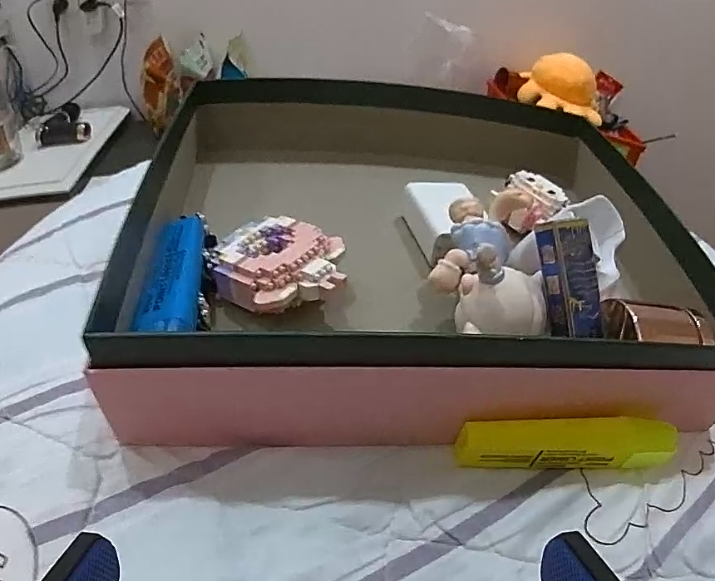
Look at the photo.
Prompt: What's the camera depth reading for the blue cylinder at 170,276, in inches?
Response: The depth of the blue cylinder at 170,276 is 8.2 inches.

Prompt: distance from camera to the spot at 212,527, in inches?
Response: The estimated depth of the spot at 212,527 from the camera is 6.1 inches.

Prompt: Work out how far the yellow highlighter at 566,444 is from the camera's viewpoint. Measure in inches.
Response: From the viewpoint of this photo, the yellow highlighter at 566,444 is 7.1 inches away.

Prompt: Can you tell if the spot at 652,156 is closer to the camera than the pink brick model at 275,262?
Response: no

